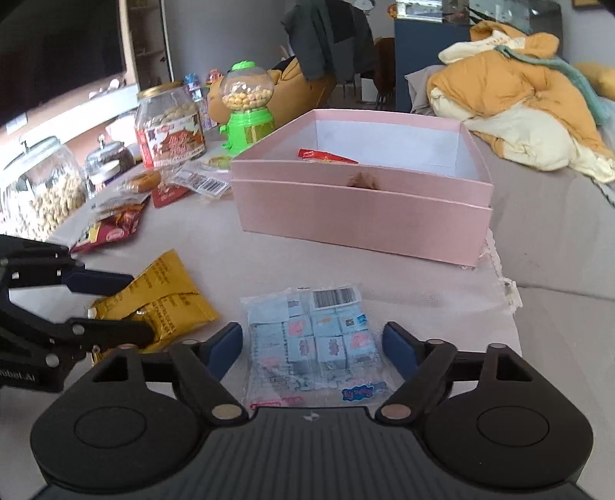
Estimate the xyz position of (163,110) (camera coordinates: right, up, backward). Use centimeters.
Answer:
(-23.3, 23.4, -36.6)

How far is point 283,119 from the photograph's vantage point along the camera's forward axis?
150.8cm

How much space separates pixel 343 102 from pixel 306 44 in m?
2.366

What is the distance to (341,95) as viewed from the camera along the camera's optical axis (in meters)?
3.355

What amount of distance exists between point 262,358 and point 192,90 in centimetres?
331.9

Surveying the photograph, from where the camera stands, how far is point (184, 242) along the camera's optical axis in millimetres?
246

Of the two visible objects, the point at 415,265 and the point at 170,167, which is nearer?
the point at 415,265

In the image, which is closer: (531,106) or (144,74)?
(531,106)

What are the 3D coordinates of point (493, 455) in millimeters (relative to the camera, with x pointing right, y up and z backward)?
(34, -36, -35)

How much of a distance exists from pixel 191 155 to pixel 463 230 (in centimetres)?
42.2

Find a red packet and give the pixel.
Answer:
[326,156]

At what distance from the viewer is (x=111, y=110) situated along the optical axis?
156.8cm

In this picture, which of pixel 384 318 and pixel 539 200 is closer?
pixel 384 318

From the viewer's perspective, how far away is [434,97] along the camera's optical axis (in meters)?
0.829

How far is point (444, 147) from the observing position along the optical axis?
1.029 ft

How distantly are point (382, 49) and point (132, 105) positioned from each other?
6.884 ft

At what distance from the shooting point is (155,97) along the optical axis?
356 mm

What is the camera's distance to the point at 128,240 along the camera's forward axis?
0.259m
